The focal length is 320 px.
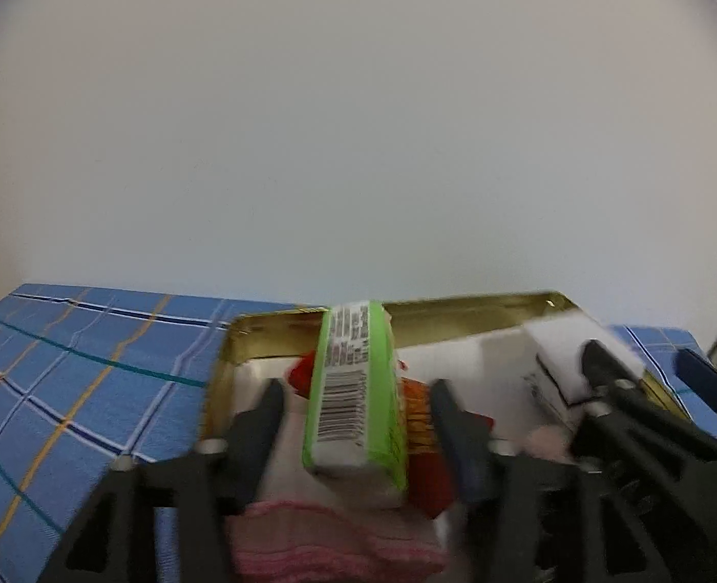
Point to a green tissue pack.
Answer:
(352, 387)

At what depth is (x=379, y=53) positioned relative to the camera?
187mm

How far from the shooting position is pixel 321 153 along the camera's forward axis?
0.752 feet

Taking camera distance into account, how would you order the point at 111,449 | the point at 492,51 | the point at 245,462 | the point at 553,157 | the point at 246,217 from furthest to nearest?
the point at 246,217, the point at 553,157, the point at 492,51, the point at 111,449, the point at 245,462

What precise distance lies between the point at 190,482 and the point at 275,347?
137 millimetres

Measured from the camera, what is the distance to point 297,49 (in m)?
0.189

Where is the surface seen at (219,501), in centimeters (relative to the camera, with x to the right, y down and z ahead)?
(-3.3, 5.0, 5.8)

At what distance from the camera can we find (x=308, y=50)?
18.9 cm

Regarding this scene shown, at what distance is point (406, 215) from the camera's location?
0.246 m

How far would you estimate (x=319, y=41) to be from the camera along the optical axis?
18.4 cm

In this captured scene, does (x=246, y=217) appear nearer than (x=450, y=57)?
No

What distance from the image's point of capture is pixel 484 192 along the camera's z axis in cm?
23.0

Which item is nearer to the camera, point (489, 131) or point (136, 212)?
point (489, 131)

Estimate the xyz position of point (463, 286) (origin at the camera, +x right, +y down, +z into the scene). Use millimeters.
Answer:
(93, -5, 269)

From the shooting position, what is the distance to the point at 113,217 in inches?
10.44

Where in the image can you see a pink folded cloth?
[331,545]

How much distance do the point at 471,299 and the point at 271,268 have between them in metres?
0.173

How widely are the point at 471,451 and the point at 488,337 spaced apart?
0.555 feet
